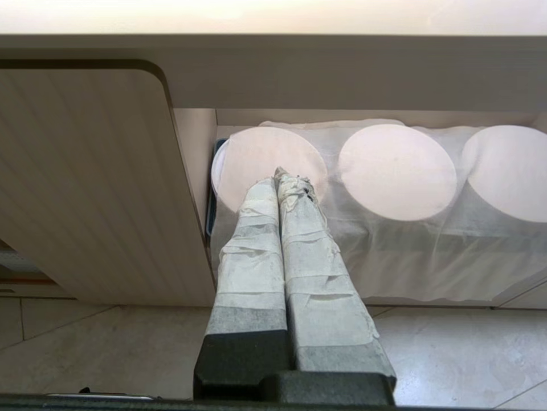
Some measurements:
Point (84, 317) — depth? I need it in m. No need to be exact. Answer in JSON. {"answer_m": 1.05}
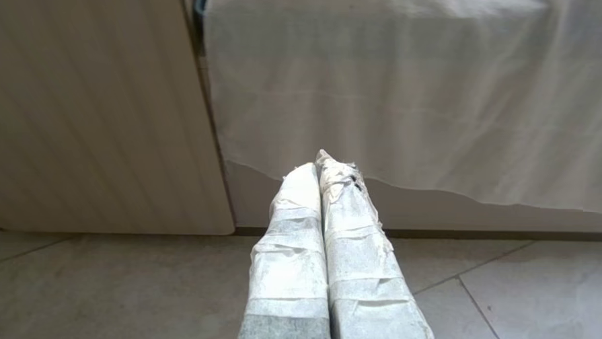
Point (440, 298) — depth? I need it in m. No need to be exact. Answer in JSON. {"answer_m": 0.70}
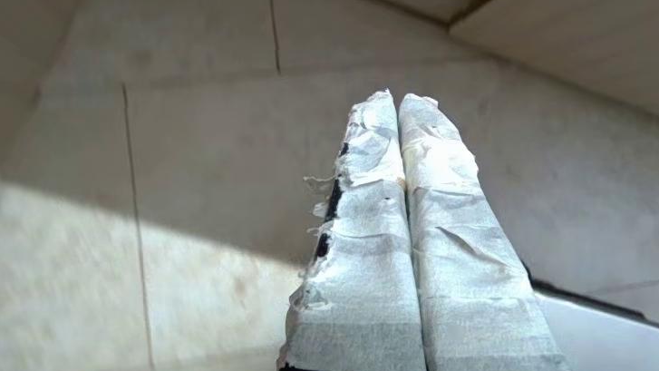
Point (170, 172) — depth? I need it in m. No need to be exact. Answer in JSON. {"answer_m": 0.70}
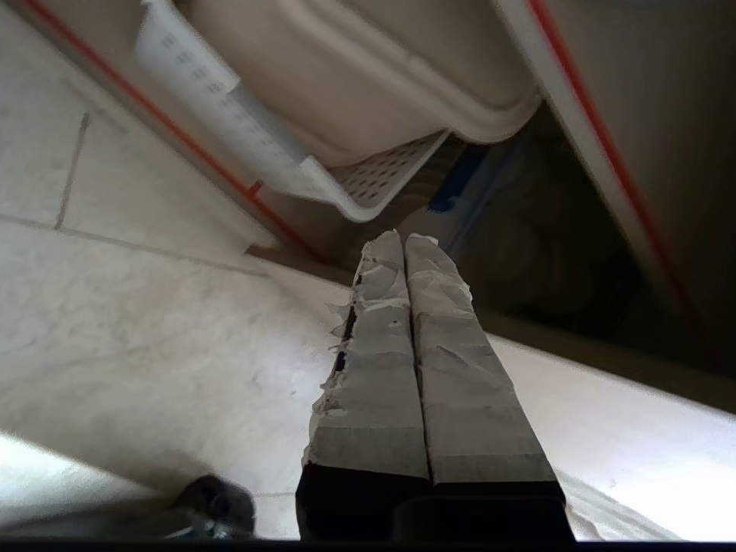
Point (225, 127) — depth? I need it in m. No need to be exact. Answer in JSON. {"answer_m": 0.49}
